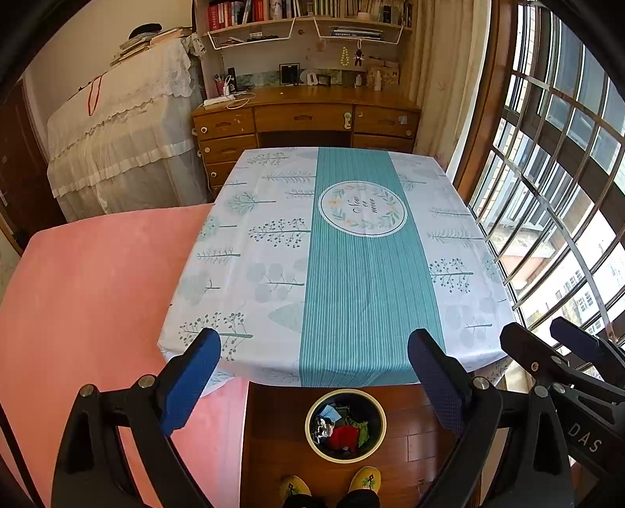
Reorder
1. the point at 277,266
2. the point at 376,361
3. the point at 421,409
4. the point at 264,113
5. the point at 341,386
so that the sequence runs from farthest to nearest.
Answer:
the point at 264,113
the point at 421,409
the point at 277,266
the point at 341,386
the point at 376,361

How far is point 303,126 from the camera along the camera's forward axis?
1.099 m

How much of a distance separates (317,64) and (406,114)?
2.343 feet

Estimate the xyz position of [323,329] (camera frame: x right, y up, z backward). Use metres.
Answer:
(0.017, -0.113, -0.356)

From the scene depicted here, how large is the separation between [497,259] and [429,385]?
1.047 m

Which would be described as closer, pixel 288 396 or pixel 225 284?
pixel 225 284

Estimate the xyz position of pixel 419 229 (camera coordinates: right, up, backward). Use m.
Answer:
(0.234, 0.055, -0.494)

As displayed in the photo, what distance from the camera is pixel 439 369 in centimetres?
7.7

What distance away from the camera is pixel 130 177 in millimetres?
1128

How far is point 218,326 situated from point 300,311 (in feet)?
0.446

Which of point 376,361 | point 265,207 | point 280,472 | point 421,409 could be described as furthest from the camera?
point 421,409

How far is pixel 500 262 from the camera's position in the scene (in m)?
0.810

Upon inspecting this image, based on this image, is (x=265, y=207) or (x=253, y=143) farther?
(x=253, y=143)

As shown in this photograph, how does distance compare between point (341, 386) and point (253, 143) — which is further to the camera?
point (253, 143)

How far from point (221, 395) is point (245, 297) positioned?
0.246 meters

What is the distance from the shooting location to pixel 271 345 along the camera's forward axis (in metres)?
0.338

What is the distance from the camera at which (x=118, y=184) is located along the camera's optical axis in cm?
113.0

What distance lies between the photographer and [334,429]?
0.648 meters

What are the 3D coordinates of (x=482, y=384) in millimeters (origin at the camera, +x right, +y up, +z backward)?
(64, -48, -64)

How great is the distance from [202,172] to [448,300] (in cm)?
148.2

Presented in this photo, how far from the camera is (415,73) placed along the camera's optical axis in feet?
3.151

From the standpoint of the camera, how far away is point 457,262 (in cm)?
43.5

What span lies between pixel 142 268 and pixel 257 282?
1.493 feet
